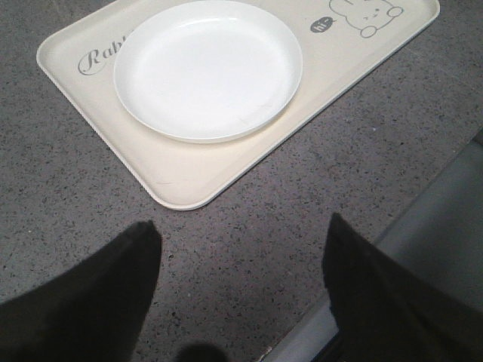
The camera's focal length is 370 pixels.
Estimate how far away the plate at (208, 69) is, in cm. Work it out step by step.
Physical span ≈ 18.2 cm
Edges: (114, 71), (301, 71)
Span in the image = 301 − 114 = 187 px
Depth = focal length × physical span / span in the image = 370 × 18.2 / 187 = 36.0 cm
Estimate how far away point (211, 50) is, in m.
0.394
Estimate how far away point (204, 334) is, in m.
0.260
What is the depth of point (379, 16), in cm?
41.5
